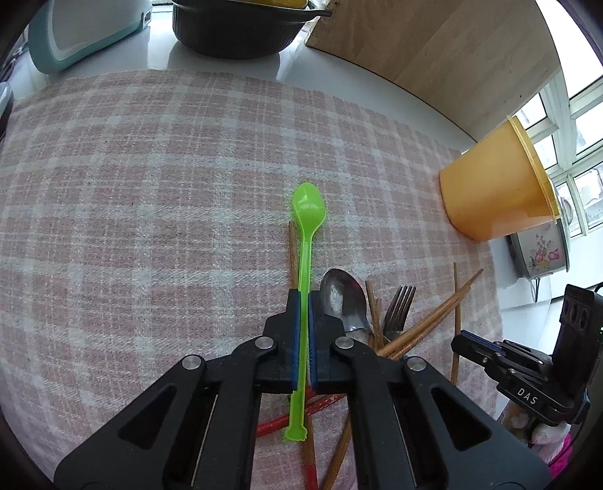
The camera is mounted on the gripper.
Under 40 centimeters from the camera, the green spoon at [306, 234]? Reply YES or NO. YES
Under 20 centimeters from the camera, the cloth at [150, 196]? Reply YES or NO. YES
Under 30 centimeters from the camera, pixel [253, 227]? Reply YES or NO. YES
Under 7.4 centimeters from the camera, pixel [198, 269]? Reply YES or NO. NO
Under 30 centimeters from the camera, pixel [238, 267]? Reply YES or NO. YES
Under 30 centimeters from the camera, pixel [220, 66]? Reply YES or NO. YES
